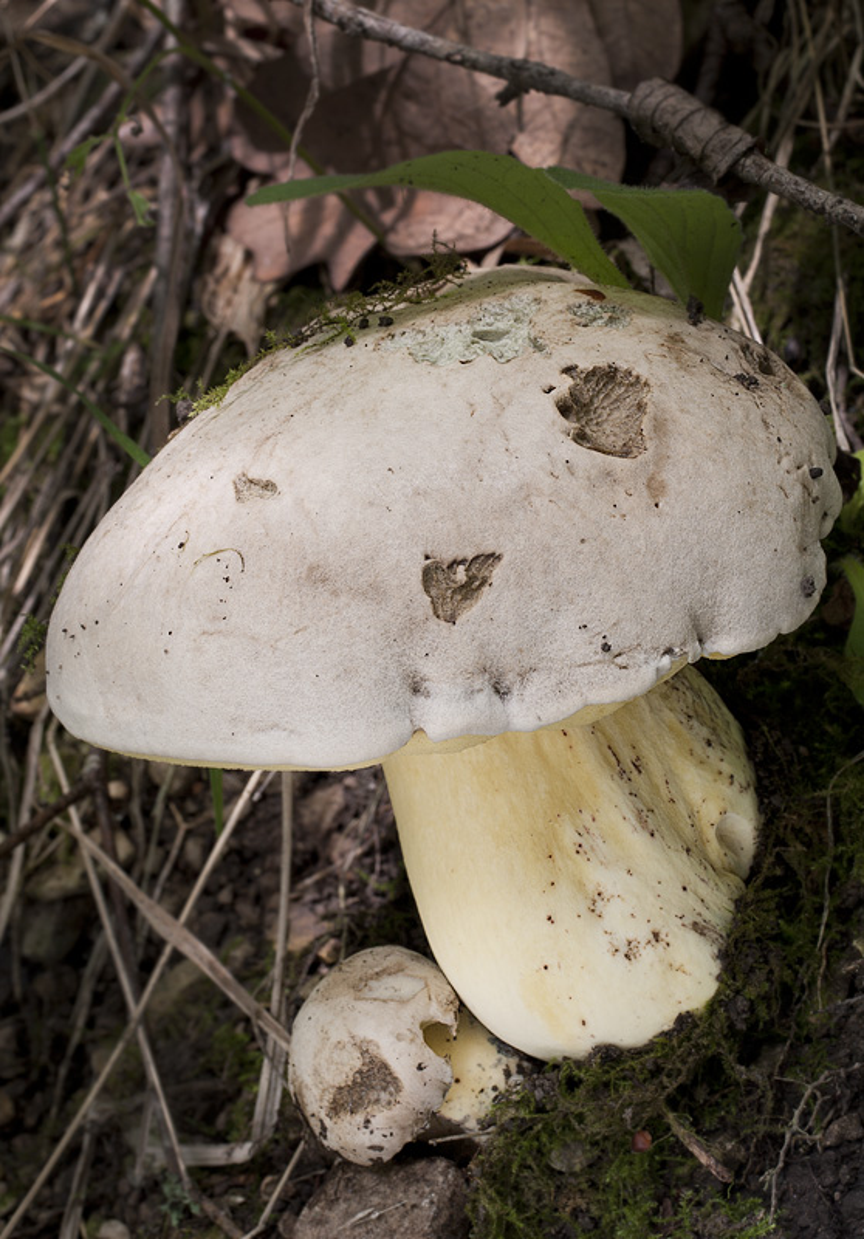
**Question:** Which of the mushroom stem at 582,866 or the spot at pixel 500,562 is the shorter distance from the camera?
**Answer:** Should be the spot at pixel 500,562.

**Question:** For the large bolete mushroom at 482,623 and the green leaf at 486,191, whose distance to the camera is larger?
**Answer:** The green leaf is the more distant one.

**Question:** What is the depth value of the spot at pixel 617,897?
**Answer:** It's about 27.8cm away.

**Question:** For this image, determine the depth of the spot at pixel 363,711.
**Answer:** The depth is 23.0cm.

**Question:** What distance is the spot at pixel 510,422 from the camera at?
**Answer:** 24.2cm.

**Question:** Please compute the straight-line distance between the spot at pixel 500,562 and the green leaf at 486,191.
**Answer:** Just about 8.6cm.

